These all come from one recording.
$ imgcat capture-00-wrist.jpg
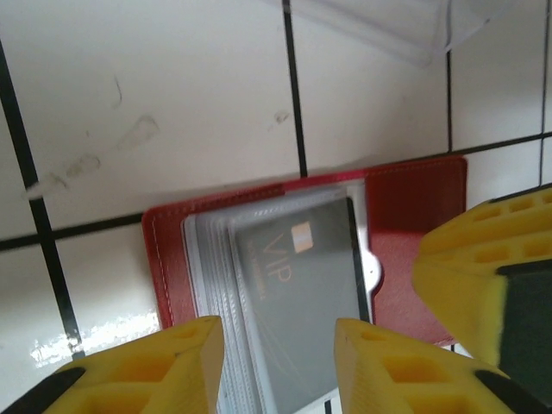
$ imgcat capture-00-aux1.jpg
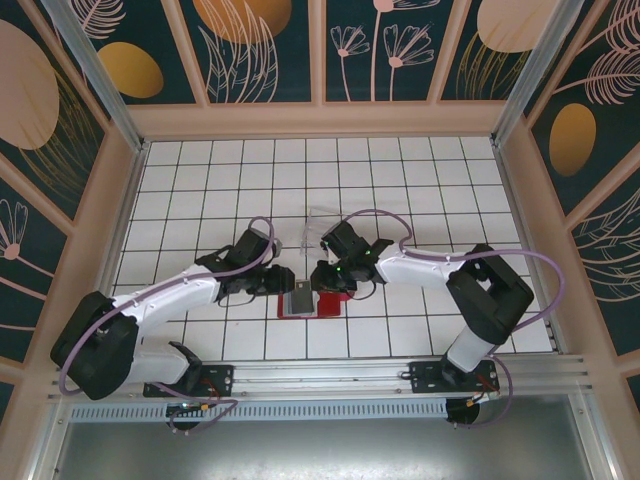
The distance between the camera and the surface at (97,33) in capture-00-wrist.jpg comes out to eleven centimetres.
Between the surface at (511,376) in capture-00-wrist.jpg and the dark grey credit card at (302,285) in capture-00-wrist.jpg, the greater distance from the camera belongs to the dark grey credit card at (302,285) in capture-00-wrist.jpg.
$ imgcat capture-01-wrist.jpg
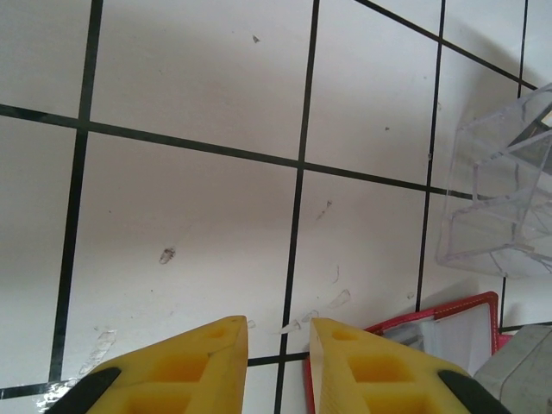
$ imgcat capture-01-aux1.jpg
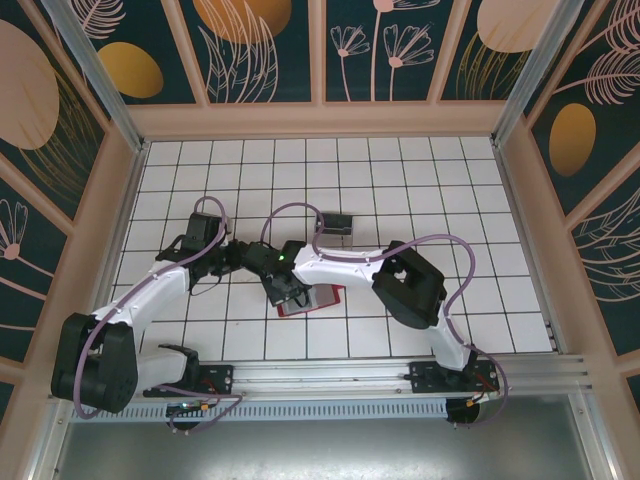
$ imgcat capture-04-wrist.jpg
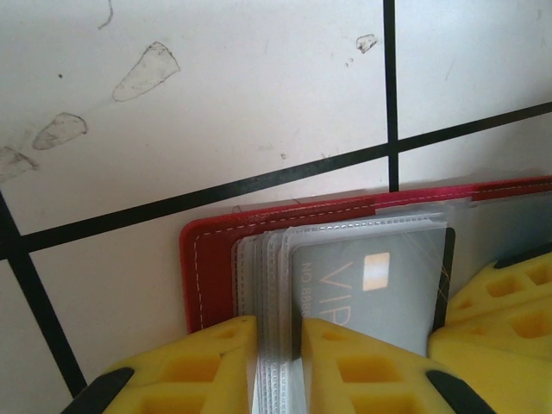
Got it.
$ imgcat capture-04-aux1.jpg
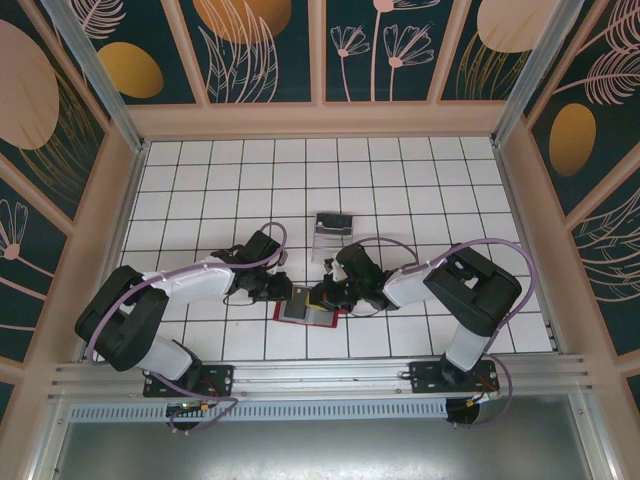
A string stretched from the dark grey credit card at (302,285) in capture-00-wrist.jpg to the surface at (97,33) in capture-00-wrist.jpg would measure twelve centimetres.
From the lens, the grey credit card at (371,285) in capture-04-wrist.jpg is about ten centimetres away.
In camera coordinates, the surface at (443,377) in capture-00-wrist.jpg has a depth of six centimetres.
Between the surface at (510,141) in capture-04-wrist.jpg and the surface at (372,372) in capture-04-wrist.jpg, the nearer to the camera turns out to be the surface at (372,372) in capture-04-wrist.jpg.
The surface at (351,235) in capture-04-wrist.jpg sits nine centimetres from the camera.
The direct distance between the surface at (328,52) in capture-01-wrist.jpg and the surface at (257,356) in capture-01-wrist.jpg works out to sixteen centimetres.
